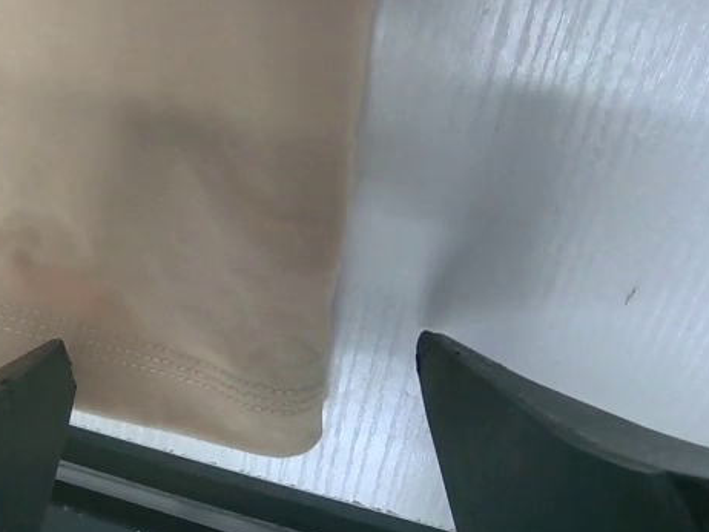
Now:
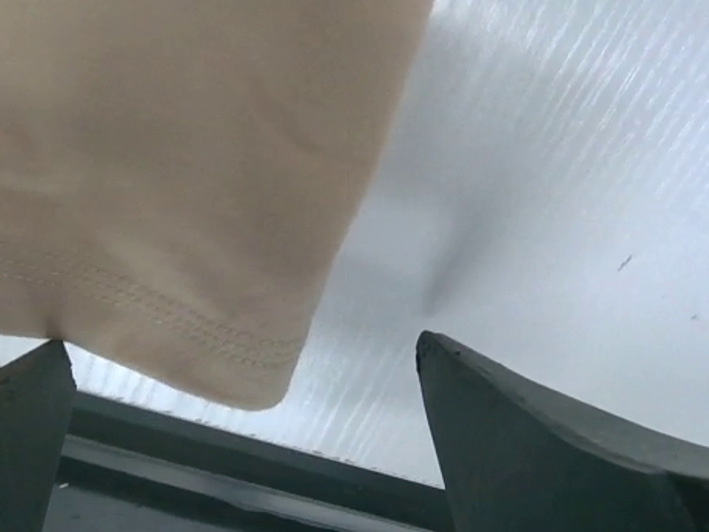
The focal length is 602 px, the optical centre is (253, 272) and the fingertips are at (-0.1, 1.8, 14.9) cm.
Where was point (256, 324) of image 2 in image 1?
[267, 375]
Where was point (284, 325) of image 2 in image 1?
[292, 374]
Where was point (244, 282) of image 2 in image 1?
[251, 337]
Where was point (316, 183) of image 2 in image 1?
[301, 243]
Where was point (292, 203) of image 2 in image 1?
[283, 263]
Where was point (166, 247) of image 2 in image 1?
[183, 312]
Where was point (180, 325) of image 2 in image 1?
[207, 382]
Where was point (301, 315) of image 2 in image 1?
[306, 363]
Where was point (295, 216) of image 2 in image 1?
[288, 275]
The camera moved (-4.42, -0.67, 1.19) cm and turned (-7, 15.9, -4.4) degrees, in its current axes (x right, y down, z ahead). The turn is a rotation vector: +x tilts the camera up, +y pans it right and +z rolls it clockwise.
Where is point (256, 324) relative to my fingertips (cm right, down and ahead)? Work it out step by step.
Match in image 1: (267, 375)
Lens distortion: small
Corrected for the turn = (267, 375) rotated by (7, -15.9, 4.4) degrees = (92, 297)
Shift in x = 92 - 256 = -164 px
Pixels from centre = 92 - 253 = -161 px
Depth = (focal length * move right - pixels from centre * move ahead) / shift = (602 * (-4.42) - (-161) * 1.19) / (-164) = (-2660.84 - (-191.59)) / (-164) = -2469.25 / (-164) = 15.1 cm
Right of the camera = (x - centre x) * depth / focal length = (256 - 253) * 15.1 / 602 = 0.1 cm
Down from the camera = (y - centre y) * depth / focal length = (324 - 272) * 15.1 / 602 = 1.3 cm
Offset = (right, down, depth) - fingertips = (0.1, 1.3, 15.1) - (-0.1, 1.8, 14.9) = (0.2, -0.5, 0.2) cm
Is that point where the fingertips would close? yes
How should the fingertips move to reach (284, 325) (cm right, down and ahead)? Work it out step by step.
Match in image 1: (292, 374)
Lens distortion: small
Corrected for the turn = (292, 374) rotated by (7, -15.9, 4.4) degrees = (118, 297)
Shift in x = 118 - 284 = -166 px
Pixels from centre = 118 - 253 = -135 px
Depth = (focal length * move right - pixels from centre * move ahead) / shift = (602 * (-4.42) - (-135) * 1.19) / (-166) = (-2660.84 - (-160.65)) / (-166) = -2500.19 / (-166) = 15.1 cm
Right of the camera = (x - centre x) * depth / focal length = (284 - 253) * 15.1 / 602 = 0.8 cm
Down from the camera = (y - centre y) * depth / focal length = (325 - 272) * 15.1 / 602 = 1.3 cm
Offset = (right, down, depth) - fingertips = (0.8, 1.3, 15.1) - (-0.1, 1.8, 14.9) = (0.9, -0.5, 0.2) cm
Is that point where the fingertips would close? yes
